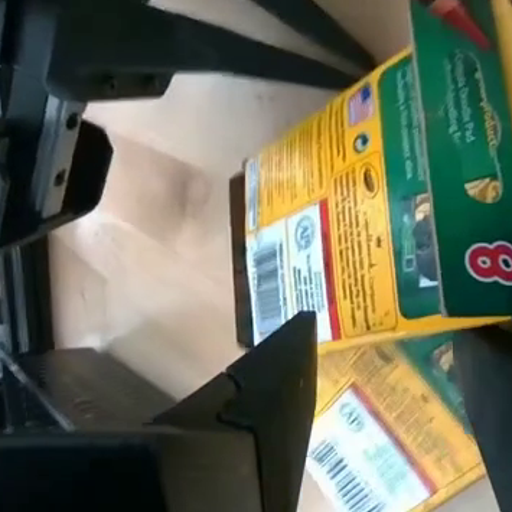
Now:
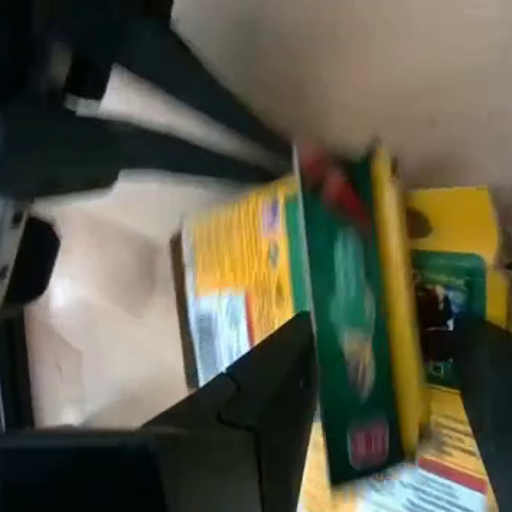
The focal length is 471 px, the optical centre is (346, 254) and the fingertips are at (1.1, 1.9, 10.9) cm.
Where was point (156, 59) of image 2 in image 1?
out of view
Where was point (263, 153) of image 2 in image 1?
[335, 59]
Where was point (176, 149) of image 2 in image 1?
[236, 49]
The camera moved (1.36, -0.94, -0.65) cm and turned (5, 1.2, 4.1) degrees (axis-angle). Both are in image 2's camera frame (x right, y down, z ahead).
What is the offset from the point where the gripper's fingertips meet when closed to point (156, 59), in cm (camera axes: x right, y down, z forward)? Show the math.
In image 1: out of view, so can't triangulate
Estimated depth ~ 12.9 cm
Right of the camera = (x - centre x) * depth / focal length = (156 - 346) * 12.9 / 471 = -5.2 cm
Down from the camera = (y - centre y) * depth / focal length = (59 - 254) * 12.9 / 471 = -5.3 cm
From the fingertips = (right, down, depth) - fingertips = (-5.2, -5.3, 12.9) - (1.1, 1.9, 10.9) = (-6.3, -7.2, 2.0) cm
Between the fingers? no
